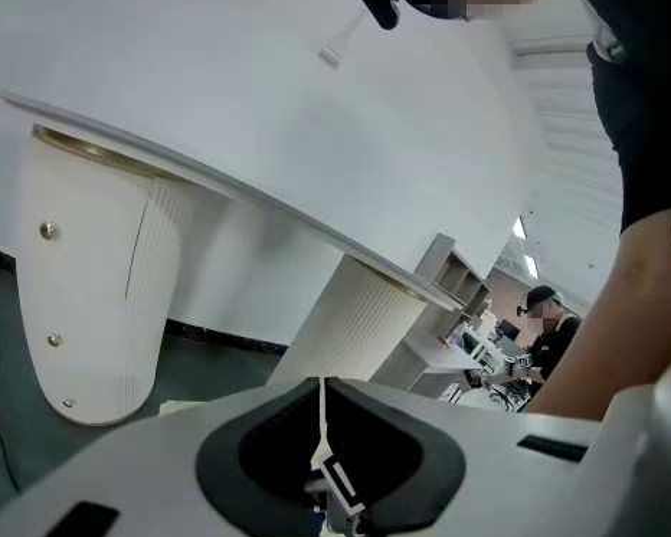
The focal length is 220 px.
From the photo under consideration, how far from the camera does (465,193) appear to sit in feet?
3.842

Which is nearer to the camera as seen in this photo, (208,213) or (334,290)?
(334,290)

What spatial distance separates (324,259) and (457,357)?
3.773 feet

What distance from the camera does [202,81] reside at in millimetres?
503

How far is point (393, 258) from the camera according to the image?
3.754 feet

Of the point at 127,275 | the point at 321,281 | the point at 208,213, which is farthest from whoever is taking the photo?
the point at 321,281

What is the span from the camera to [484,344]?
260.0 cm

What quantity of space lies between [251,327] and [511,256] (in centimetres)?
482.6

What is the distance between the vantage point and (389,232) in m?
1.060

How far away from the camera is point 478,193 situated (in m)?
1.221

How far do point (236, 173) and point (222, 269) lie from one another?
0.379 m

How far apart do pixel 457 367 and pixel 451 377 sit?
0.942ft

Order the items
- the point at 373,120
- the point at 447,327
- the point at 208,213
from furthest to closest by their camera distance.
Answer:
the point at 447,327
the point at 373,120
the point at 208,213

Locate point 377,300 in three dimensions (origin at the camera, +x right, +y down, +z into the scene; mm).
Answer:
(105, 78, 530)

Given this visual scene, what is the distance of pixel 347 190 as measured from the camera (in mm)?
883

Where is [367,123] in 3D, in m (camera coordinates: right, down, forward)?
(0.139, -0.593, 0.790)

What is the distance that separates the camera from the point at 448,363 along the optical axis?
1.143 m

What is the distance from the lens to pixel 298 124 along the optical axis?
69.7cm

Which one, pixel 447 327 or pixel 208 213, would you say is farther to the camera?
pixel 447 327

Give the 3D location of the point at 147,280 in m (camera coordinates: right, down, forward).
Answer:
(-0.354, 0.021, 0.327)

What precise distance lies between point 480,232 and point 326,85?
134.1 centimetres

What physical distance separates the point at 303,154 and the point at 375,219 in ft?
1.431
